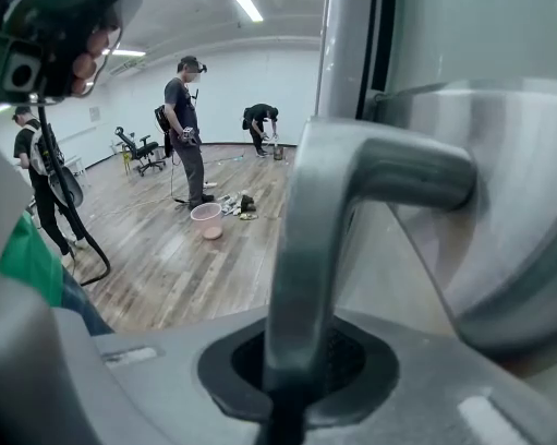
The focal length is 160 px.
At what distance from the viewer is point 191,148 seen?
155.4cm

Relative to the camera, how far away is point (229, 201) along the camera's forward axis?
6.423ft

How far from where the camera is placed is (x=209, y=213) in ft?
5.250

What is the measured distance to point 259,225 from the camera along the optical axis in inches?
63.76

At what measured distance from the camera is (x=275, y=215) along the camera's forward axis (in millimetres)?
1747

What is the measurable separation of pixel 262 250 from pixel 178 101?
1.647m

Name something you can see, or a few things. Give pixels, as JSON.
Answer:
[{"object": "lever handle", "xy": [319, 223]}]

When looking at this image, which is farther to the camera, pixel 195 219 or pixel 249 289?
pixel 195 219

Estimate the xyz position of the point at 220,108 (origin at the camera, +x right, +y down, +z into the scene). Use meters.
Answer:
(-1.574, -2.885, 3.712)

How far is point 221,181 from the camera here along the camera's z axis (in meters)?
2.482

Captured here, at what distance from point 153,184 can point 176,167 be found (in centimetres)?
85.8

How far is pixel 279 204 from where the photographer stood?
1.929m

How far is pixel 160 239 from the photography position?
1515mm

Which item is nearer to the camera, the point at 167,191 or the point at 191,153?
the point at 191,153

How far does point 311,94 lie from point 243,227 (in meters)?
3.584

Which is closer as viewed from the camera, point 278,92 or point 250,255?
point 250,255

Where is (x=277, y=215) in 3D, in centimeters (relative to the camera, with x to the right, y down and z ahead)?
(-1.3, -7.4, 174.7)

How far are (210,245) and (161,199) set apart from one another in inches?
57.41
